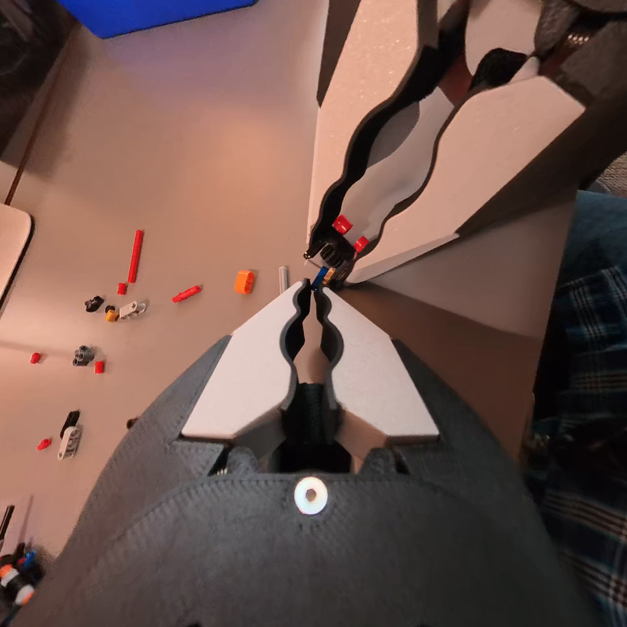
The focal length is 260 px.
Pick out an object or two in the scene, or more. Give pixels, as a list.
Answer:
- blue pin [319, 280]

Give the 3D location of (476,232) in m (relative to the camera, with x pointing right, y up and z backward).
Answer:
(0.081, 0.040, -0.130)

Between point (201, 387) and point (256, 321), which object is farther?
point (256, 321)

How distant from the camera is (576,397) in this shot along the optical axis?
133 mm

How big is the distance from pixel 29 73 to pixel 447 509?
2.165 ft

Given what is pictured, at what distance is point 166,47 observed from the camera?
27.4 centimetres

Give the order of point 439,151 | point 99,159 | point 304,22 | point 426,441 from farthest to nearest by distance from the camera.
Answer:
point 99,159, point 304,22, point 439,151, point 426,441

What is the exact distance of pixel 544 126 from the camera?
6.8 cm

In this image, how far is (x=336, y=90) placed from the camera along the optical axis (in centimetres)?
9.4

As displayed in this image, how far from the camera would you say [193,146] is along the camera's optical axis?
0.744ft

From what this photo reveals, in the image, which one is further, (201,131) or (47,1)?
(47,1)

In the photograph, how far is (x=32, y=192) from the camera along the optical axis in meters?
0.332

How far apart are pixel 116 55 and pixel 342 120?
16.01 inches

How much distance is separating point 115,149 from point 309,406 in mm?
330

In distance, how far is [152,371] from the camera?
0.640ft

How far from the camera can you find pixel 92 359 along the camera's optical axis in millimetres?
223

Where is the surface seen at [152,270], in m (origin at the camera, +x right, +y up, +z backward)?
(-0.133, 0.036, -0.216)

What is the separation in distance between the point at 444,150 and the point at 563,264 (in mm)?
198
